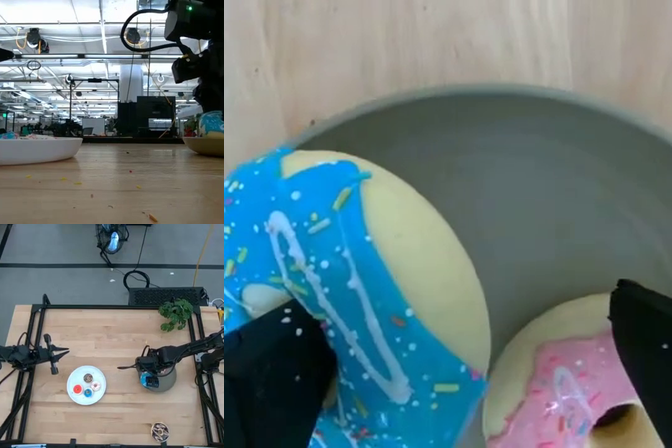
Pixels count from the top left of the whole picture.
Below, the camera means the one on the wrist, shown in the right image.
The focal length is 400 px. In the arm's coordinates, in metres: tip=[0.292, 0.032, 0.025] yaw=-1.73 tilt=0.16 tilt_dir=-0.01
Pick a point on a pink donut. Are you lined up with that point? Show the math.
Pink donut: pixel (566, 380)
Where the gripper would land: (475, 293)
Gap right in the picture ≈ 0.031 m
Gap up in the picture ≈ -0.034 m
Picture right, in the arm's axes = (cos(yaw), sin(yaw)) = (cos(-1.73), sin(-1.73)) = (-0.159, -0.987)
Picture up, in the arm's axes = (-sin(yaw), cos(yaw)) = (0.987, -0.159)
Move = gap right × picture right + gap up × picture up = 0.031 × (-0.159, -0.987) + (-0.034) × (0.987, -0.159) = (-0.038, -0.025) m
Target = tip + move = (0.292, 0.032) + (-0.038, -0.025) = (0.254, 0.007) m
Distance to move = √((-0.038)² + (-0.025)²) = 0.045 m
Lined up (within 0.02 m)? 0.045 ≥ 0.02, so no
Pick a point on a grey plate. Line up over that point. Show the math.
Grey plate: pixel (560, 162)
Where the gripper would land: (475, 293)
Gap right in the picture ≈ 0.028 m
Gap up in the picture ≈ 0.034 m
Picture right, in the arm's axes = (cos(yaw), sin(yaw)) = (cos(-1.73), sin(-1.73)) = (-0.159, -0.987)
Picture up, in the arm's axes = (-sin(yaw), cos(yaw)) = (0.987, -0.159)
Move = gap right × picture right + gap up × picture up = 0.028 × (-0.159, -0.987) + 0.034 × (0.987, -0.159) = (0.029, -0.033) m
Target = tip + move = (0.292, 0.032) + (0.029, -0.033) = (0.321, -0.001) m
Distance to move = √(0.029² + (-0.033)²) = 0.044 m
Lined up already (within 0.02 m)? 0.044 ≥ 0.02, so no
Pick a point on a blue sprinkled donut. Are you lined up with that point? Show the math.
Blue sprinkled donut: pixel (349, 286)
Where the gripper would land: (475, 293)
Gap right in the picture ≈ -0.027 m
Gap up in the picture ≈ 0.011 m
Picture right, in the arm's axes = (cos(yaw), sin(yaw)) = (cos(-1.73), sin(-1.73)) = (-0.159, -0.987)
Picture up, in the arm's axes = (-sin(yaw), cos(yaw)) = (0.987, -0.159)
Move = gap right × picture right + gap up × picture up = -0.027 × (-0.159, -0.987) + 0.011 × (0.987, -0.159) = (0.015, 0.025) m
Target = tip + move = (0.292, 0.032) + (0.015, 0.025) = (0.307, 0.057) m
Distance to move = √(0.015² + 0.025²) = 0.029 m
Lined up (within 0.02 m)? 0.029 ≥ 0.02, so no
